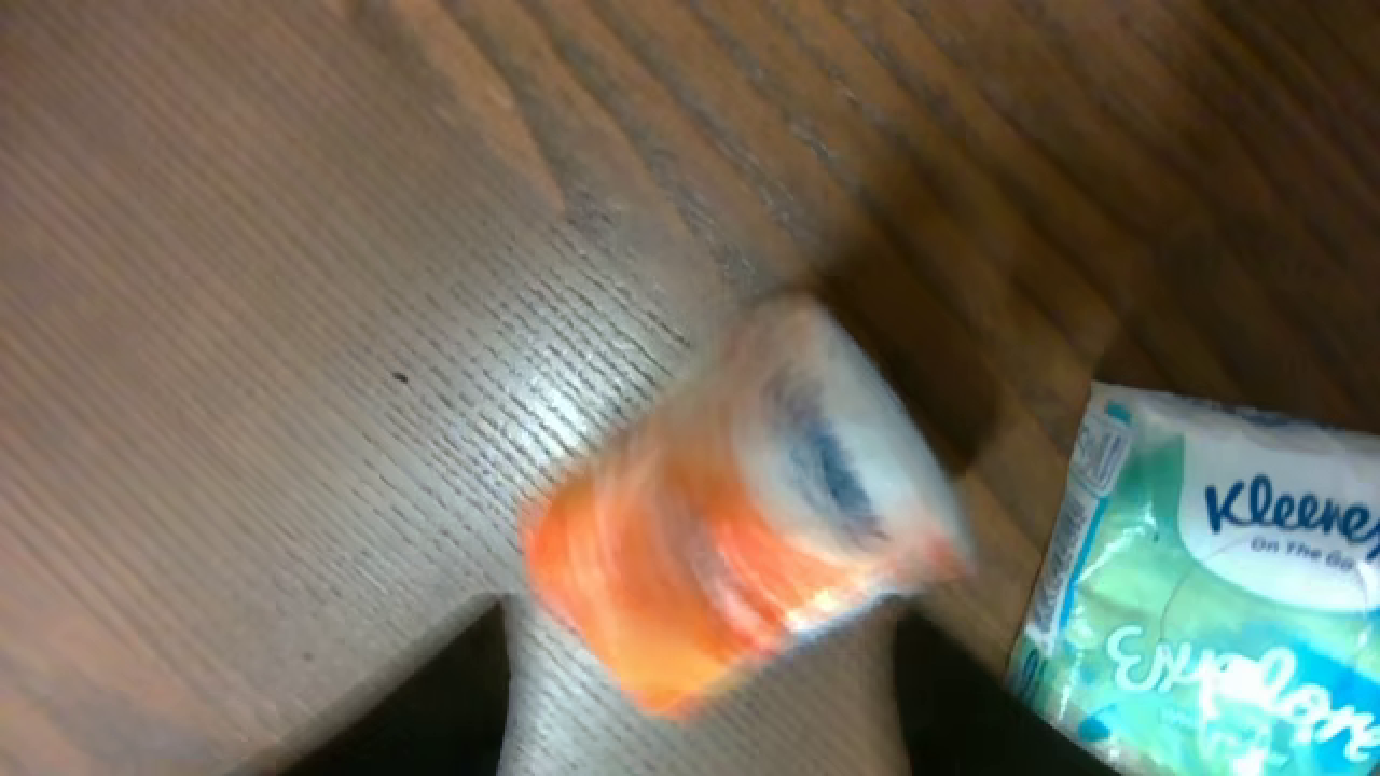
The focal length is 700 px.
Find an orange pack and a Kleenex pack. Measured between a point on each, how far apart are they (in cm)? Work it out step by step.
Orange pack: at (760, 514), depth ≈ 10.6 cm
Kleenex pack: at (1195, 658), depth ≈ 11.4 cm
Offset in the image plane ≈ 7.7 cm
Depth offset = 11.4 - 10.6 = 0.8 cm
Distance = sqrt(offset in the image plane^2 + depth offset^2) = sqrt(7.7^2 + 0.8^2) = 7.7 cm
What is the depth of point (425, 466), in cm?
16.7
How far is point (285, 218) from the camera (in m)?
0.16
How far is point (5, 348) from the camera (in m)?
0.18
